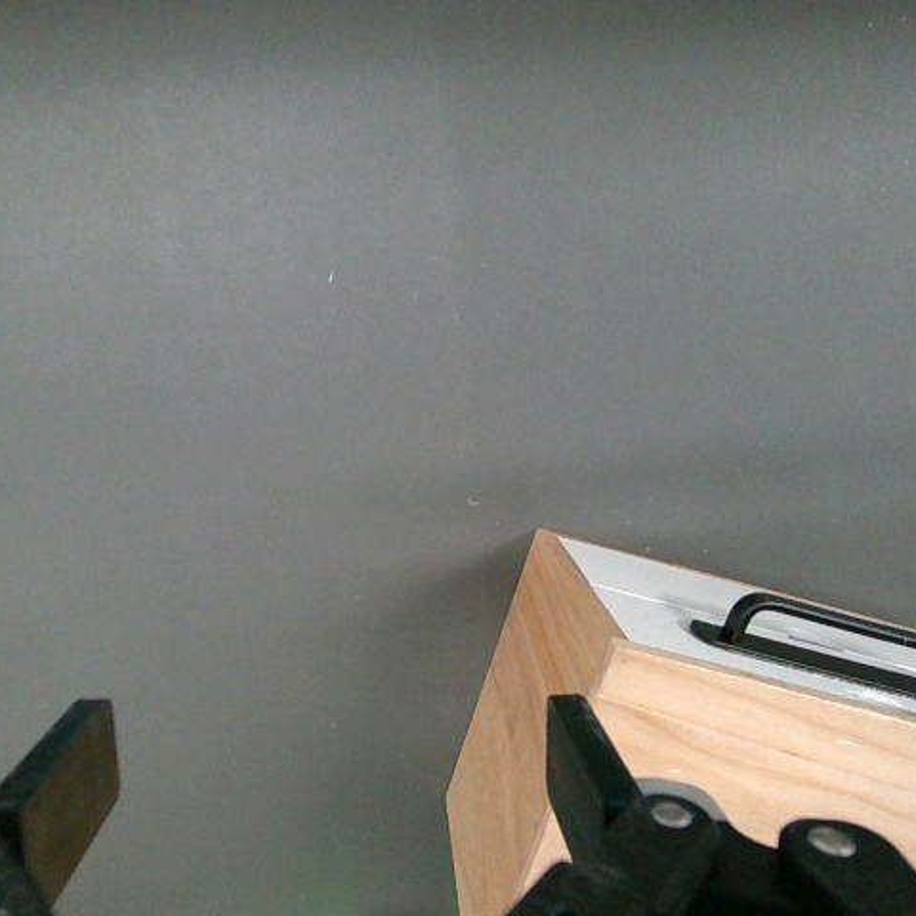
The distance separating the black handle from the fingertips is thirty-five centimetres.
